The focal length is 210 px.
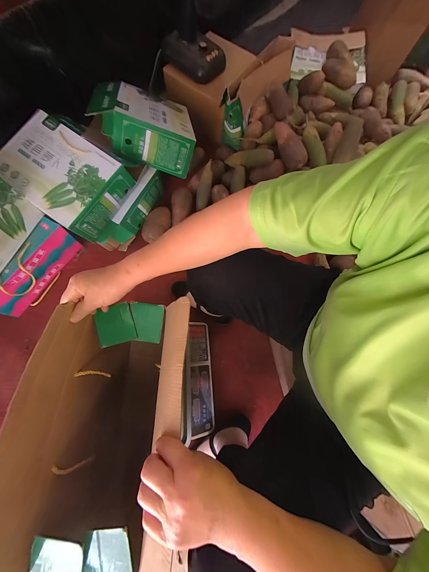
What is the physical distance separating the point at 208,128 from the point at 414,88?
3.106ft

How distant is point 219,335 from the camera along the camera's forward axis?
0.73 m

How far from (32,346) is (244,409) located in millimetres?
749

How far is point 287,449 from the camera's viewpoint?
406 millimetres

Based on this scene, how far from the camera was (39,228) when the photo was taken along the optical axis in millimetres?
694

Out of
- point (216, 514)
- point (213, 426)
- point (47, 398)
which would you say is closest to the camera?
point (216, 514)

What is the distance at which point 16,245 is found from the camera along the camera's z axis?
657 millimetres

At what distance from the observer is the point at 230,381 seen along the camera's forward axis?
0.70 m

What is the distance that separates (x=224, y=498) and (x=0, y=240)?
840mm

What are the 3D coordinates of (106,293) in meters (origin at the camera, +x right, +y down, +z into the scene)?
(-0.158, 0.012, 0.307)

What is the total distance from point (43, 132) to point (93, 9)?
0.51 meters

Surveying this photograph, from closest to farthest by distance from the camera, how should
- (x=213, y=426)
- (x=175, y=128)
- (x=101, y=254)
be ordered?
(x=213, y=426)
(x=175, y=128)
(x=101, y=254)

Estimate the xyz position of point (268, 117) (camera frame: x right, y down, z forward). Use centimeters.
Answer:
(21.5, -67.4, 84.5)

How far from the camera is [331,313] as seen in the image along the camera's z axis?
0.28 metres

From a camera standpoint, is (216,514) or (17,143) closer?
(216,514)

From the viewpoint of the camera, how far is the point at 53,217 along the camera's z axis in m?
0.64

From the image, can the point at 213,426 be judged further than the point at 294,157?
No

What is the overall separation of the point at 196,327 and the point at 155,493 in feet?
1.62

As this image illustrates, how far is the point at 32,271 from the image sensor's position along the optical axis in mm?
692

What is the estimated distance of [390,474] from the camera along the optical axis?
208 millimetres

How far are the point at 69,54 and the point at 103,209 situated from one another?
79.9cm

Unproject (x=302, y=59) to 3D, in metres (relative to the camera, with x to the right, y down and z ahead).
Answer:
(0.410, -1.057, 0.987)

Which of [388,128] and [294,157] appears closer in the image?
[294,157]
